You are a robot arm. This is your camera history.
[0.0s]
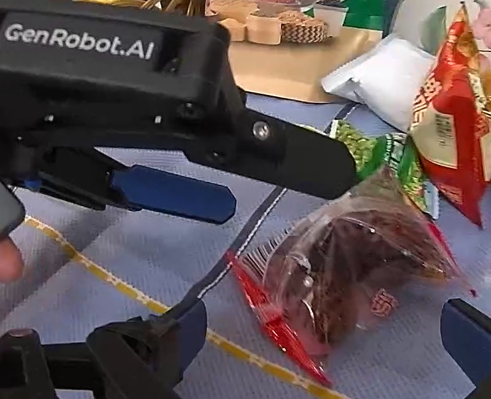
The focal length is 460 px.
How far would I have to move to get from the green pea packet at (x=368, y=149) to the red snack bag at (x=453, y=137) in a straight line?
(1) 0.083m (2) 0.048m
2

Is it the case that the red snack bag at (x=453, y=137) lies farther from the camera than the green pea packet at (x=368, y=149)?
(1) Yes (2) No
2

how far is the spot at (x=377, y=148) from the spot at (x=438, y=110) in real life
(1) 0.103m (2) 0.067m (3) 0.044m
3

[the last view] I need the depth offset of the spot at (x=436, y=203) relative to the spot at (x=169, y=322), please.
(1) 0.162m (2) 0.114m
2

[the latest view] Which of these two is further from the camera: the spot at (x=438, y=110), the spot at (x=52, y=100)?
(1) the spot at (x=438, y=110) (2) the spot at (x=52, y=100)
1

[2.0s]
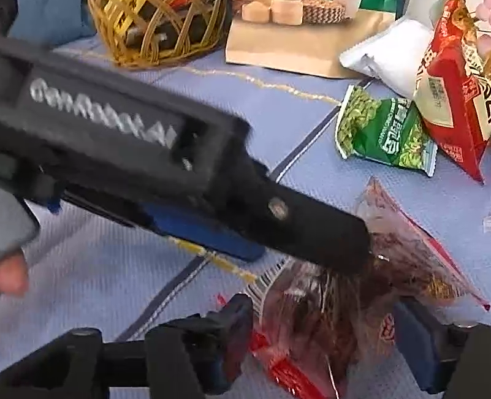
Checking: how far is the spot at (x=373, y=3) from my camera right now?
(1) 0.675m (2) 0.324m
2

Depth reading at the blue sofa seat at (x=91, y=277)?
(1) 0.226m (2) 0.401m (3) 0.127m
1

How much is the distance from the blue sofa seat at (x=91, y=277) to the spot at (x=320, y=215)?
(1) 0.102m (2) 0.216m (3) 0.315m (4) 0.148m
4

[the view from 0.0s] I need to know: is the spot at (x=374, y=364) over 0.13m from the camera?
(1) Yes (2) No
1

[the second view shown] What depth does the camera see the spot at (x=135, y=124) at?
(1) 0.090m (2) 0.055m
1

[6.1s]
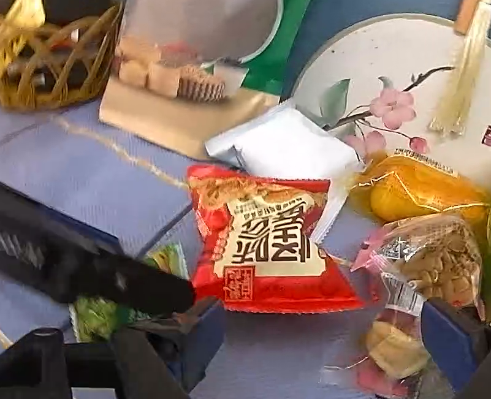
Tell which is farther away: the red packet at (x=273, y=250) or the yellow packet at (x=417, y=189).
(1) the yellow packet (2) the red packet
1

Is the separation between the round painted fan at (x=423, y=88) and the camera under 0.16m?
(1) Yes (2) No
2

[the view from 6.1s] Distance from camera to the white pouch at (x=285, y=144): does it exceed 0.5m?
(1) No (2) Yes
1

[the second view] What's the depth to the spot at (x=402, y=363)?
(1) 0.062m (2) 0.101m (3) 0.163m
3

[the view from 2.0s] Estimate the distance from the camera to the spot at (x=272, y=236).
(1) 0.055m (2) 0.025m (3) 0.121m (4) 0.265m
3

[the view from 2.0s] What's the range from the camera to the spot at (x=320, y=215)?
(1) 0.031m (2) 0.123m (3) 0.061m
2

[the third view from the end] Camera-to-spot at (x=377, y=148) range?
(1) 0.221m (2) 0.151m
1

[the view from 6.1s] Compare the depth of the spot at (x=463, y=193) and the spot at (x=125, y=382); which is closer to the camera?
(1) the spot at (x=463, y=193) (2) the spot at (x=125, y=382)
2

